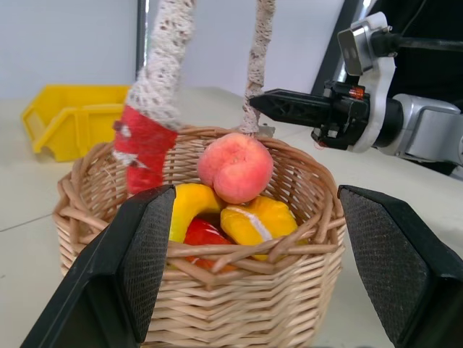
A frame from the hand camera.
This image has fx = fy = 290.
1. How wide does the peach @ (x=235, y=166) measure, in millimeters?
60 mm or so.
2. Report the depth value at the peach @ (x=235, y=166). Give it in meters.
The camera is 0.236 m from the peach @ (x=235, y=166).
